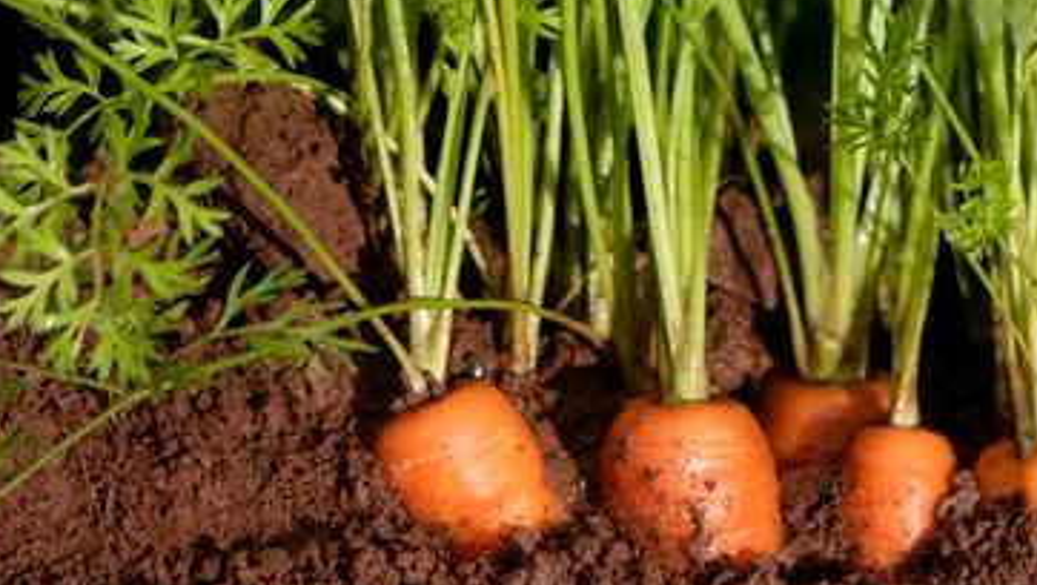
The small carrot located at [468, 468] and the point at [170, 529] sit about seven centimetres from each other.
The point at [436, 488] and the orange carrot located at [694, 480] sit about five centimetres from each other.
The point at [1032, 371] and the point at [840, 382] sit about five centimetres from each other.
The depth of the small carrot located at [468, 468] is eighty centimetres.
In this image, the depth of the orange carrot located at [694, 480] is roughly eighty centimetres.
